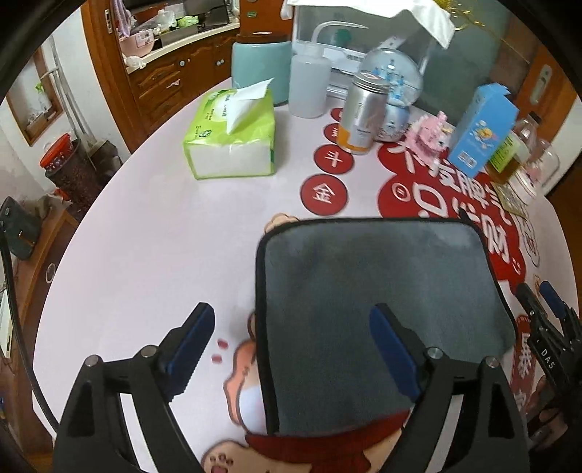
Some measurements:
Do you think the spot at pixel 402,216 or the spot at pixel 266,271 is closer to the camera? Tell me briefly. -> Pretty sure it's the spot at pixel 266,271.
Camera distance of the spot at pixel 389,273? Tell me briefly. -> 19.9 centimeters or so.
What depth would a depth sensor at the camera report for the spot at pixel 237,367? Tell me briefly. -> Maybe 16.3 centimeters.
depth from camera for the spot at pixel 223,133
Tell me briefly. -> Roughly 20.5 centimeters from the viewpoint.
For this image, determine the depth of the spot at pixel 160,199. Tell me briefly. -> Estimated at 23.6 centimeters.
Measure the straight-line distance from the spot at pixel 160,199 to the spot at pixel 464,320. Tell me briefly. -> I'd say 37.0 centimeters.
